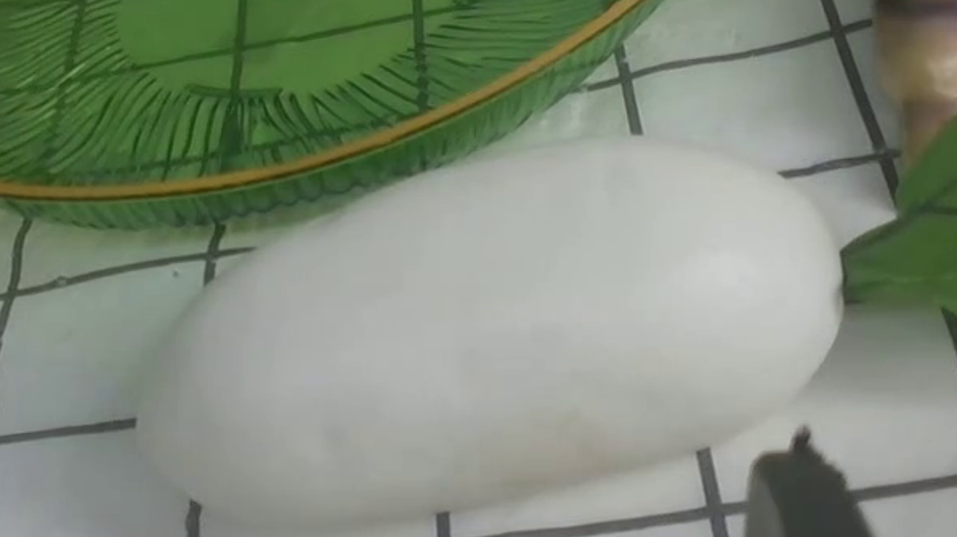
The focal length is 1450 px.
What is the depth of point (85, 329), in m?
0.31
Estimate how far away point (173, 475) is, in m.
0.26
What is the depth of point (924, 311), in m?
0.27
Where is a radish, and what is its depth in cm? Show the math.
Pixel: (553, 311)
Edge pixels: (607, 138), (683, 453)
Span in pixels = sqrt((683 - 607)**2 + (453 - 138)**2) = 324 px
Real span ~ 5.4 cm
Depth = focal length * real span / span in pixels = 1450 * 5.4 / 324 = 24.2 cm
